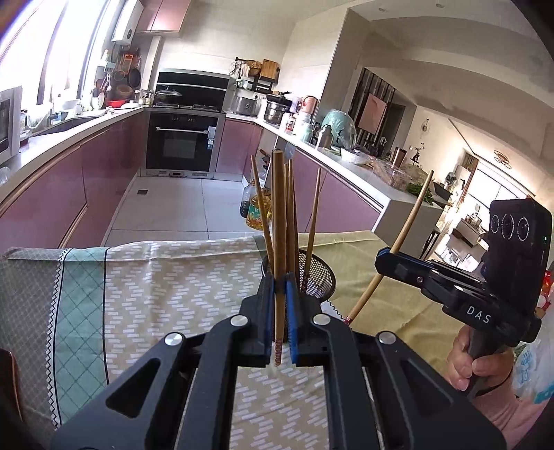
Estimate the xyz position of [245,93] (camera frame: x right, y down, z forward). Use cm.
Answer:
(-42.2, -166.4, 233.5)

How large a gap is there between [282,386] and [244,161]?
7.955 feet

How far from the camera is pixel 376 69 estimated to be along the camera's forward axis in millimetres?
2562

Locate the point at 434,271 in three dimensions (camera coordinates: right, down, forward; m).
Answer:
(0.115, 0.035, 0.124)

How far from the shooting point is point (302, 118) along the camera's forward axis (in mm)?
1662

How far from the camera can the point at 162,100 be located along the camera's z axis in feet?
5.805

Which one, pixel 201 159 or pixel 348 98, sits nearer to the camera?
pixel 201 159

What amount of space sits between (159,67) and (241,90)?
1.136m

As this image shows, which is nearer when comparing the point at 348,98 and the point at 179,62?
the point at 179,62

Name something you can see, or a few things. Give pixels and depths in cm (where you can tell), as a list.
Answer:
- single chopstick (279,222)
- holder (322,273): 25.9 cm

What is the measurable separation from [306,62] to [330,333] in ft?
7.967

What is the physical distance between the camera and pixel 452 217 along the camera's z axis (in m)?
4.142

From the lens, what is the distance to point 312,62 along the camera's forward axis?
164.7 cm

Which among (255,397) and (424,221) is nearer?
(255,397)

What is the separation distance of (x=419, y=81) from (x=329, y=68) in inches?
89.43

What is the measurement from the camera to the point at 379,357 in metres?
0.058

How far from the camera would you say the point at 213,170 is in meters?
2.318

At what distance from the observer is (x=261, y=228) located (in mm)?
1769
